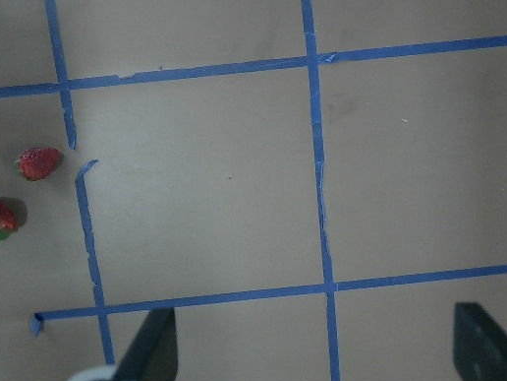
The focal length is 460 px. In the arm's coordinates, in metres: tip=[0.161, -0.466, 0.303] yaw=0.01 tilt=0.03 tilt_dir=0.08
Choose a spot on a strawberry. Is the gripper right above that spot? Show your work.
Strawberry: pixel (36, 163)
Where the gripper would land: (285, 177)
Offset right in the image ≈ -0.236 m
Offset up in the image ≈ 0.024 m
Image right, in the arm's axes = (cos(yaw), sin(yaw)) = (cos(0.01), sin(0.01)) = (1.000, 0.010)
Image up, in the arm's axes = (-sin(yaw), cos(yaw)) = (-0.010, 1.000)
Move = offset right · image right + offset up · image up = -0.236 · (1.000, 0.010) + 0.024 · (-0.010, 1.000) = (-0.236, 0.022) m
Target = tip + move = (0.161, -0.466) + (-0.236, 0.022) = (-0.075, -0.444) m
Distance to move = √((-0.236)² + 0.022²) = 0.237 m
Lined up (within 0.02 m)? 0.237 ≥ 0.02, so no
